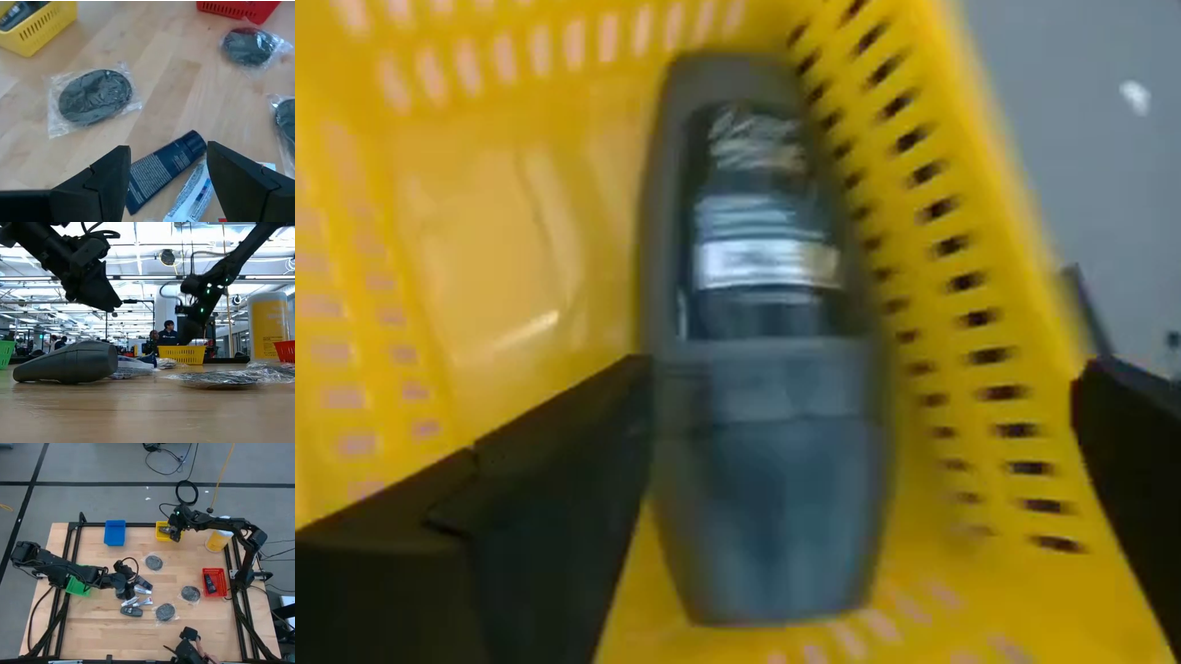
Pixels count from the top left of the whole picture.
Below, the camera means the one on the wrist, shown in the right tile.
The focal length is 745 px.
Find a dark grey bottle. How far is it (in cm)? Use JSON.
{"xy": [750, 300], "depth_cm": 11.9}
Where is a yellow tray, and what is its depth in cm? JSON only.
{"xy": [328, 163], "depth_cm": 11.9}
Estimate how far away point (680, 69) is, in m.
0.143
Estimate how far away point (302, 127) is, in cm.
11.4
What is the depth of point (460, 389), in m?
0.139
